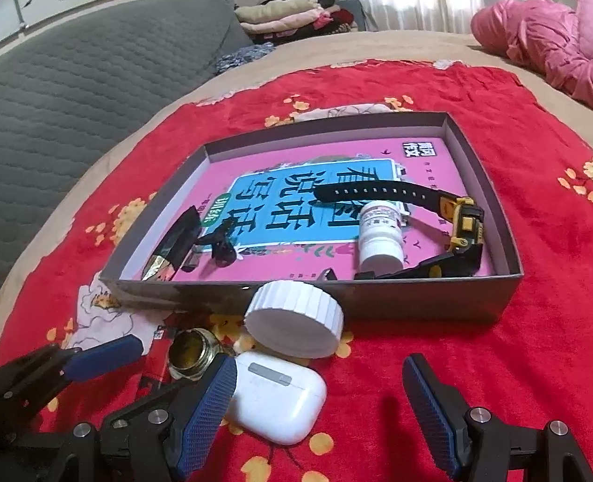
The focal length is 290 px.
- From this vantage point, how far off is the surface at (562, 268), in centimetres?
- 13.8 centimetres
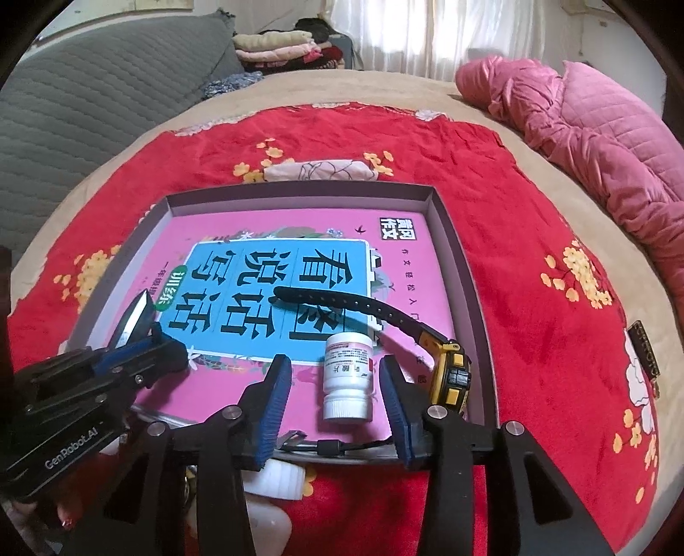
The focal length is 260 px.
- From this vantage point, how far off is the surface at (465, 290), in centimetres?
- 16.2 centimetres
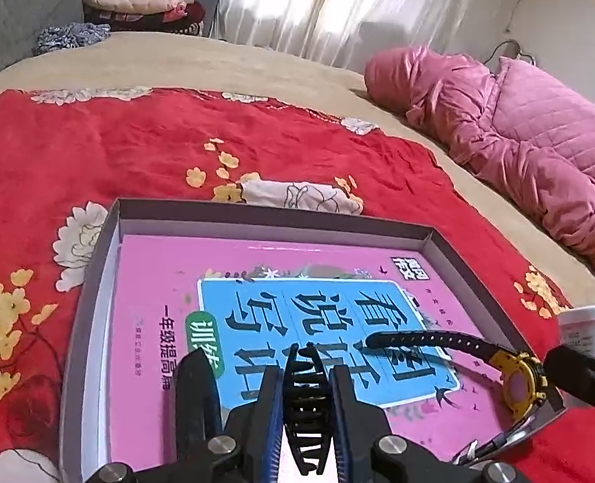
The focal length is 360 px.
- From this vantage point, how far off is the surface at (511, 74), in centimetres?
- 86.6 centimetres
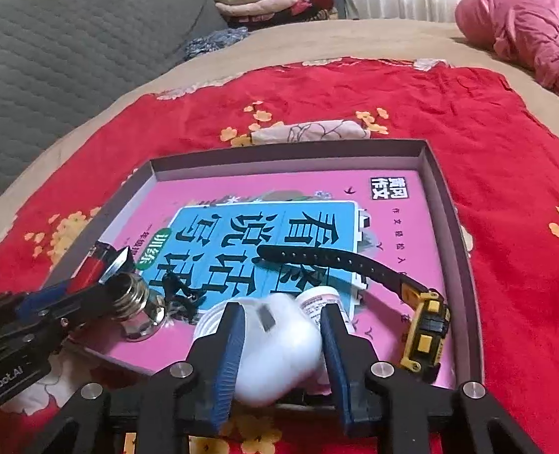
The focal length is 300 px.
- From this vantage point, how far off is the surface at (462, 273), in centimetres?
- 14.6 centimetres
